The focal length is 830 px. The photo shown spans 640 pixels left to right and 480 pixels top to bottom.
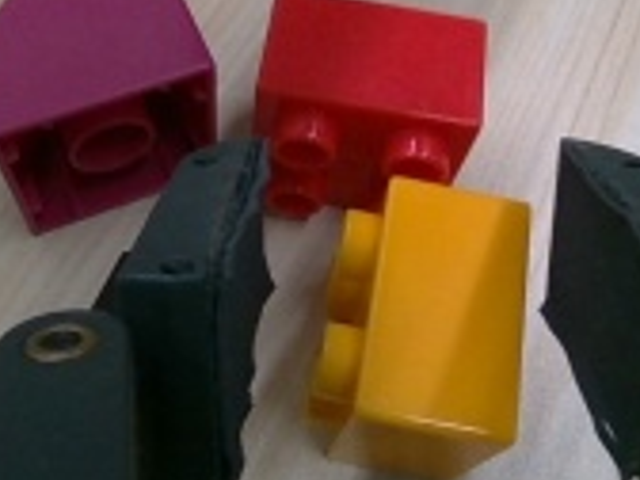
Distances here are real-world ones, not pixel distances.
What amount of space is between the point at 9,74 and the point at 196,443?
0.058m

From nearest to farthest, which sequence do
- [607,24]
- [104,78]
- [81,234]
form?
1. [104,78]
2. [81,234]
3. [607,24]

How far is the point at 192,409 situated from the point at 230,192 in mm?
24

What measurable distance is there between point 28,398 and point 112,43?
62 mm

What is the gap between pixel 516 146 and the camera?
0.488 feet

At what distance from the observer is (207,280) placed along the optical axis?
7.3 cm

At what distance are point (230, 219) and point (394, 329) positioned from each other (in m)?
0.027

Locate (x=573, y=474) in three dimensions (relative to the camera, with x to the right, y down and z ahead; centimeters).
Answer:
(3.8, 3.5, 12.6)

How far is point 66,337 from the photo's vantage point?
0.233 feet

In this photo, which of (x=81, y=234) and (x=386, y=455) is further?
(x=81, y=234)

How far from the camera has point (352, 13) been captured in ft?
0.388

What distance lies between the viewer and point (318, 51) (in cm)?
11.5

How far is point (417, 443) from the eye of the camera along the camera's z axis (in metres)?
0.103

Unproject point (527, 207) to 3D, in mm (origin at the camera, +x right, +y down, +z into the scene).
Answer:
(25, -4, 97)

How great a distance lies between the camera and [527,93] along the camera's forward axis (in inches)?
6.05

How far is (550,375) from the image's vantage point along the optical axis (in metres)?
0.132

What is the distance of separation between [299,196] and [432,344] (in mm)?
41

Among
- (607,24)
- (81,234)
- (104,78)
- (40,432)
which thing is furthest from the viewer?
(607,24)

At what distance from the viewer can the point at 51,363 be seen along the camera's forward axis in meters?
0.068

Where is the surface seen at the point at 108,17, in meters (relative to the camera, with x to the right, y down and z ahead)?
(-0.029, -0.031, 0.113)

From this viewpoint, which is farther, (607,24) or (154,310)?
(607,24)

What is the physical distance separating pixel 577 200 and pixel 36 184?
8.0 cm

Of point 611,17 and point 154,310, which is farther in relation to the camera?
point 611,17
